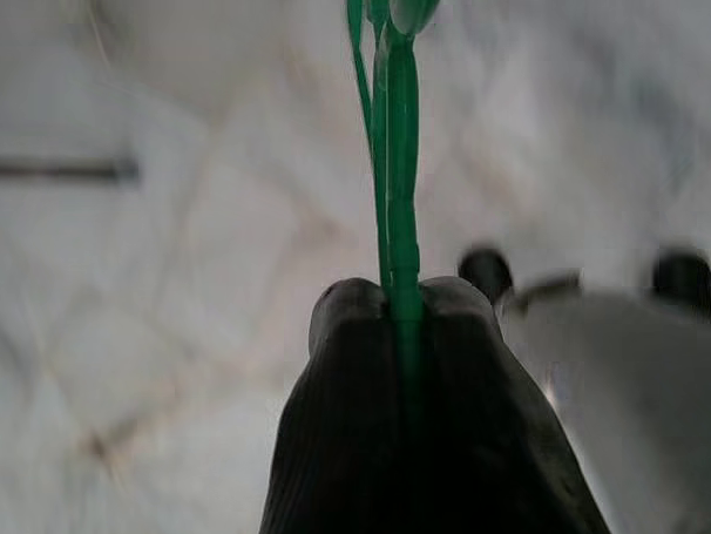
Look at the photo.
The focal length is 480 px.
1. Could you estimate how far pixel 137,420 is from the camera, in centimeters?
73.2 centimeters.
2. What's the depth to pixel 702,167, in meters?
0.588 meters.
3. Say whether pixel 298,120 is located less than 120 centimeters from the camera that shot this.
Yes.
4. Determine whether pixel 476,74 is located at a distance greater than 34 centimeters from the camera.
Yes.
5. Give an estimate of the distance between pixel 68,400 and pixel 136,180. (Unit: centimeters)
37.3 centimeters.
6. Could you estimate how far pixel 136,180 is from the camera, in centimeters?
71.4 centimeters.
